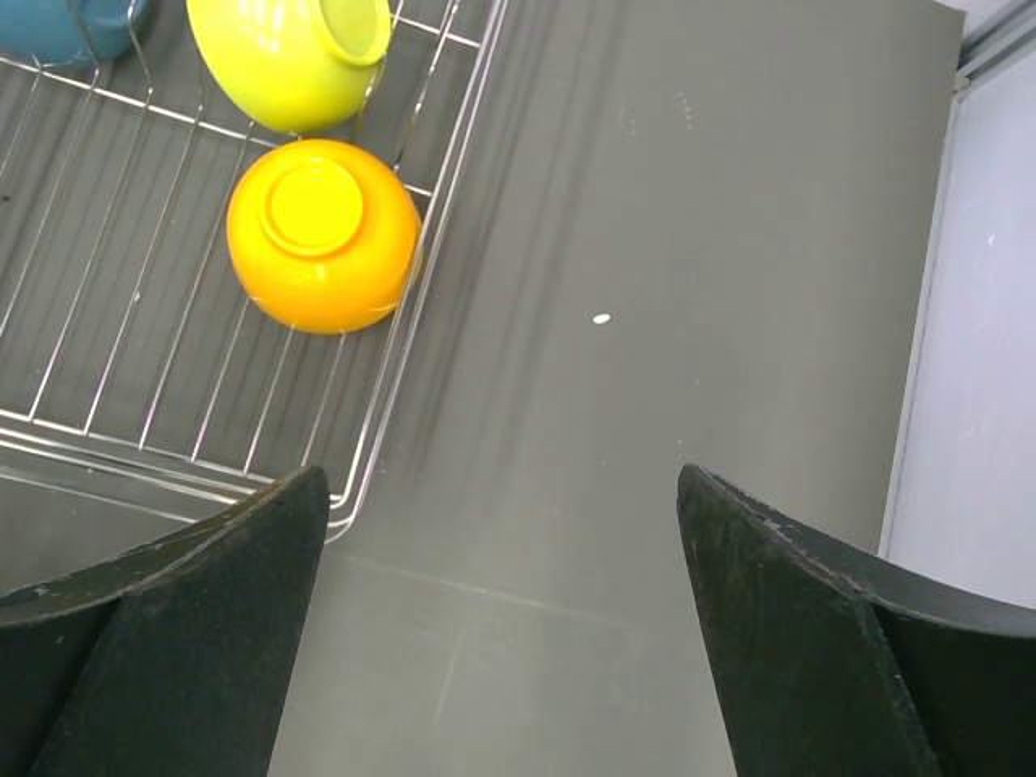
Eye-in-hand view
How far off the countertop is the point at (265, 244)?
75 millimeters.

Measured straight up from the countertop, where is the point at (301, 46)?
100 millimeters.

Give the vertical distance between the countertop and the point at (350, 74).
84 millimeters.

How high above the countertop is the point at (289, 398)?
0 millimeters.

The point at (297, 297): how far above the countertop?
62 millimeters.

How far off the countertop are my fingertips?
255 millimeters.

